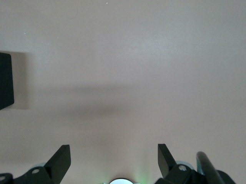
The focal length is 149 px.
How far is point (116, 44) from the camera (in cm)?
60.0
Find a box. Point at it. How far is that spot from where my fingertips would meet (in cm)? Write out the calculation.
Where the fingertips would meet: pixel (114, 146), depth ≈ 16.4 cm
Box: pixel (5, 80), depth ≈ 59.6 cm
Ahead = object depth - fingertip depth = 59.6 - 16.4 = 43.2 cm
Right of the fingertips ≈ -46.7 cm
Down from the fingertips ≈ -10.8 cm
Total distance = √(ahead² + right² + down²) = √(43.2² + (-46.7)² + (-10.8)²) = 64.5 cm
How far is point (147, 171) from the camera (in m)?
0.709
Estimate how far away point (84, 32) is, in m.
0.597
